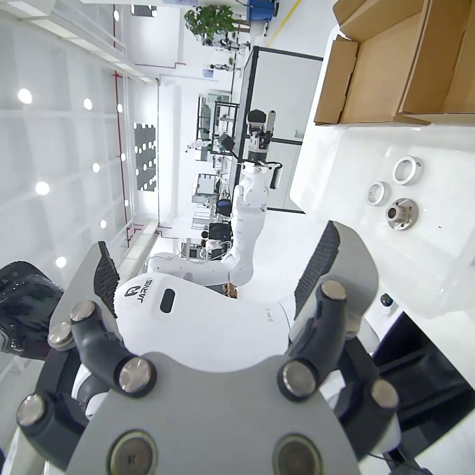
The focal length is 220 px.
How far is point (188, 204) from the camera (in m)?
6.742
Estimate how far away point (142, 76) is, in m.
5.555
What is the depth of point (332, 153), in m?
0.616
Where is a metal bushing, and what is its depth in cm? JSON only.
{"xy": [401, 213], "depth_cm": 34.3}
